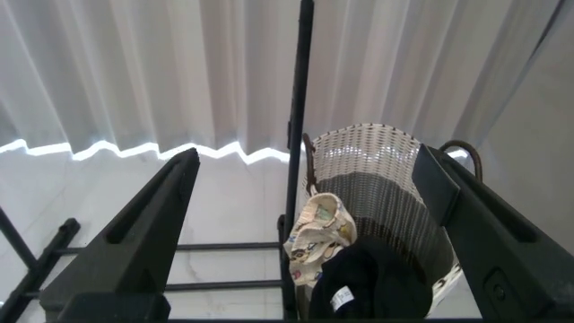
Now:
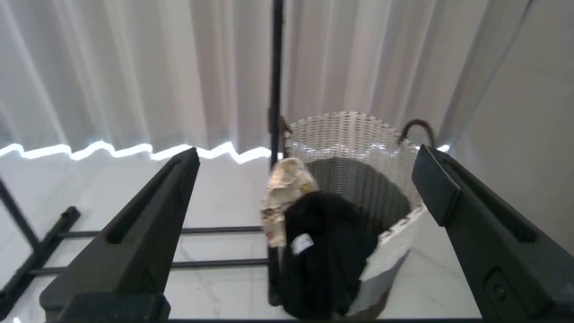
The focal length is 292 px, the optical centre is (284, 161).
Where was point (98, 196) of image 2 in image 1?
[99, 205]
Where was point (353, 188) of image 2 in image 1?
[374, 205]
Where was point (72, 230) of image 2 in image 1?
[70, 245]
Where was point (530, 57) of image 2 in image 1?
[563, 64]
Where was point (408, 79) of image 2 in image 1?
[429, 84]
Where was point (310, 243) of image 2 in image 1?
[350, 297]
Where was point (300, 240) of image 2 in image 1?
[340, 293]
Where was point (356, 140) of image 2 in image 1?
[379, 154]
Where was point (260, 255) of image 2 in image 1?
[273, 276]
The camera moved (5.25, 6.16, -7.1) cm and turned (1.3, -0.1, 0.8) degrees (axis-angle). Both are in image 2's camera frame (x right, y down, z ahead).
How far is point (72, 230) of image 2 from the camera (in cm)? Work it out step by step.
Same point in image 1: (70, 245)
Lens distortion: small
With the camera's turn undone = (70, 245) rotated by (-1.3, 0.1, -0.8) degrees = (71, 255)
Shift in y = 255 - 230 = 25 px
Pixels from centre = 255 - 161 = 94 px
Depth = (focal length * move down - pixels from centre * move ahead) / shift = (292 * 6.16 - 94 * (-7.1)) / 25 = (1798.72 - (-667.4)) / 25 = 2466.12 / 25 = 98.6 cm
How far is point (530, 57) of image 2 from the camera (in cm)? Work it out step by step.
Same point in image 1: (563, 64)
Lens distortion: too large to triangulate
Depth by eye ≈ 112.0 cm
